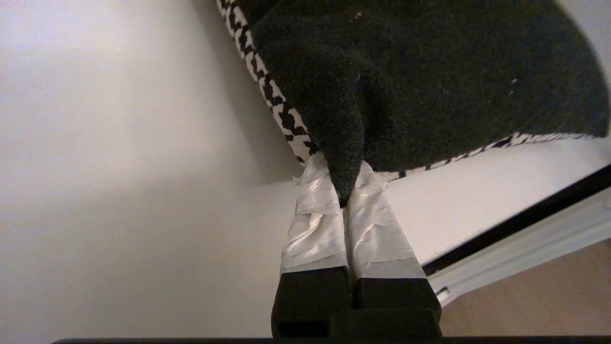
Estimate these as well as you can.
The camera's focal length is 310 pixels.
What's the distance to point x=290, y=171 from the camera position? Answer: 0.181 m.
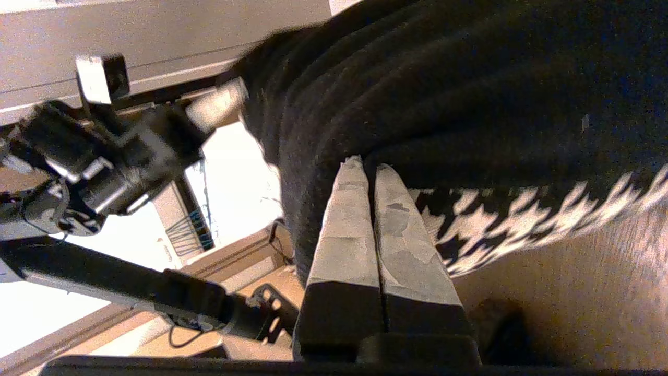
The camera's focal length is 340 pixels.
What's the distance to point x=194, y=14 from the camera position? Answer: 0.524 m.
